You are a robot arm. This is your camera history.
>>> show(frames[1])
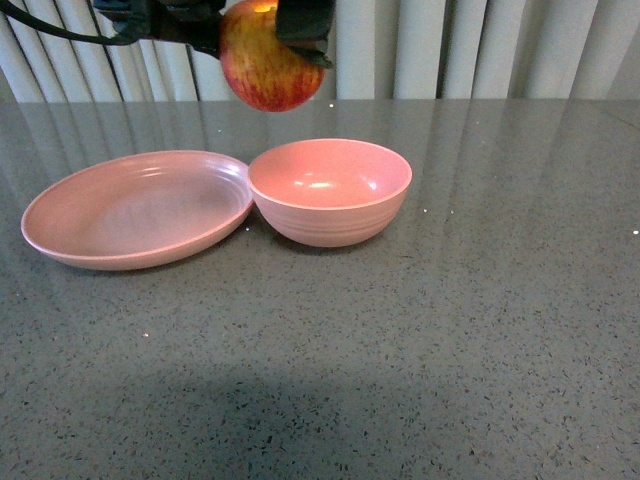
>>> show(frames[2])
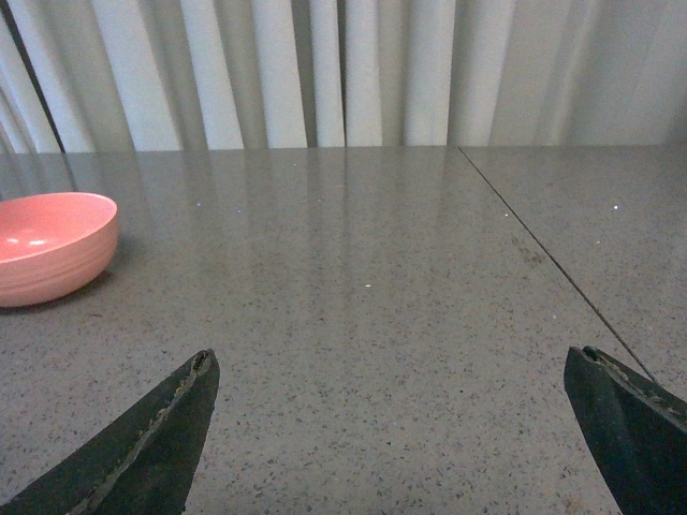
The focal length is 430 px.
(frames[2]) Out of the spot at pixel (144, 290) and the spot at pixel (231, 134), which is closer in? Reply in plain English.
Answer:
The spot at pixel (144, 290) sits closer.
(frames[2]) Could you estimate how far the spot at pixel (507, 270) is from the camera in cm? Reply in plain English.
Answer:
Somewhere near 36.4 cm.
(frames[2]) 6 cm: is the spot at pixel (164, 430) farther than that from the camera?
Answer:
Yes
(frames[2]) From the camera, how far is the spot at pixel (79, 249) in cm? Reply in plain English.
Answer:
Somewhere near 30.1 cm.
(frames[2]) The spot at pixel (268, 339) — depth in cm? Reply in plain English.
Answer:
Looks like 28.7 cm.
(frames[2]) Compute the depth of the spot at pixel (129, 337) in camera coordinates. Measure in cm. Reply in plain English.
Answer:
Close to 29.1 cm.
